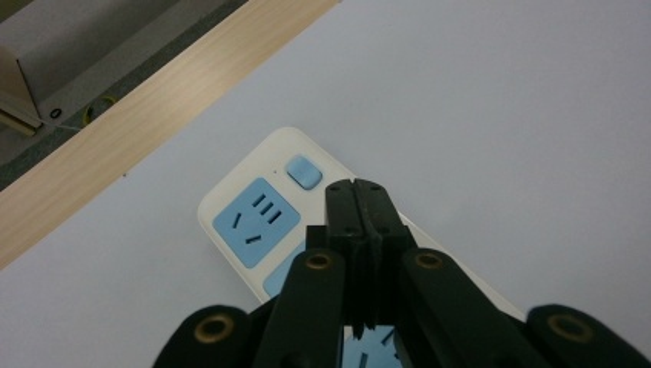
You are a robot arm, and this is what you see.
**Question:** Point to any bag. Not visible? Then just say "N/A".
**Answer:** N/A

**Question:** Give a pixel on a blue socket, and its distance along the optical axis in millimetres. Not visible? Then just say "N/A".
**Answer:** (257,221), 161 mm

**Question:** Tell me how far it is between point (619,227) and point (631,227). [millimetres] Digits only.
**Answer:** 5

